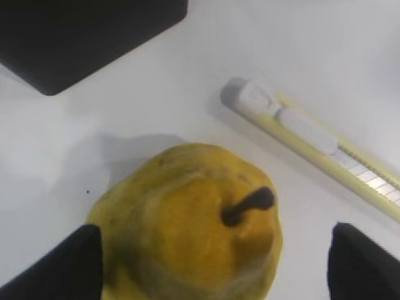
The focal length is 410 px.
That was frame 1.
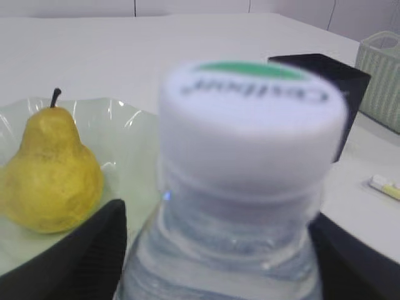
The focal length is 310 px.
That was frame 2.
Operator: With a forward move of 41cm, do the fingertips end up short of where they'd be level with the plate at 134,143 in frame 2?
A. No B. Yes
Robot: A.
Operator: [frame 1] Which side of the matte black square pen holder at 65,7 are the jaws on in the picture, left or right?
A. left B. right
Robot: B.
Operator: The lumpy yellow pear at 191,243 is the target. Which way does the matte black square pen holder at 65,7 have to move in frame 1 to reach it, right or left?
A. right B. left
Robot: A.
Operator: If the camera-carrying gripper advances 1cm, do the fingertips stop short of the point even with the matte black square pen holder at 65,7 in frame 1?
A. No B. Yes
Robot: B.
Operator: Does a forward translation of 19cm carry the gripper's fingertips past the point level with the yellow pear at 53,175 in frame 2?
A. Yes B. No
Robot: A.
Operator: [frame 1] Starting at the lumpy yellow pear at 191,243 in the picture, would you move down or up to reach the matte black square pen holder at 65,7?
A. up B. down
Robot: A.
